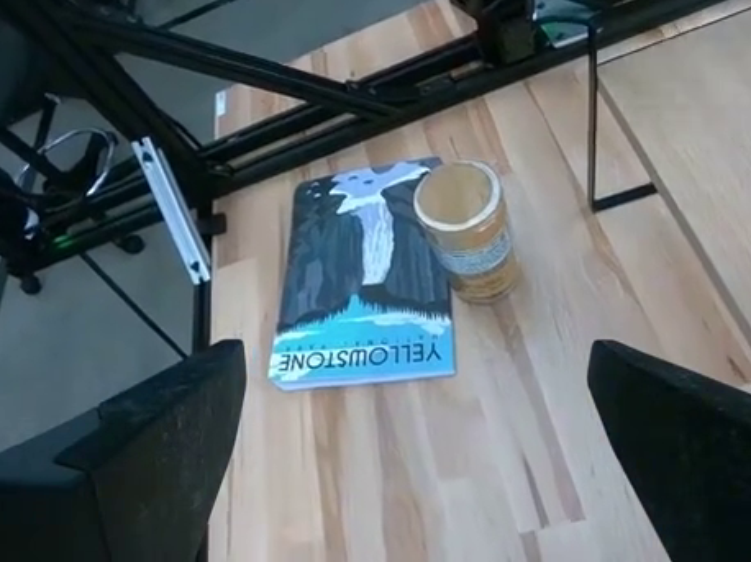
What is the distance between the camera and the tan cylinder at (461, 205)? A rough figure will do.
Seen from the camera, the tan cylinder at (461, 205) lies at a depth of 0.35 m.

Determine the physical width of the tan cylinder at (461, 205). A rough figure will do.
To fit around the tan cylinder at (461, 205), the fingers should spread 0.05 m.

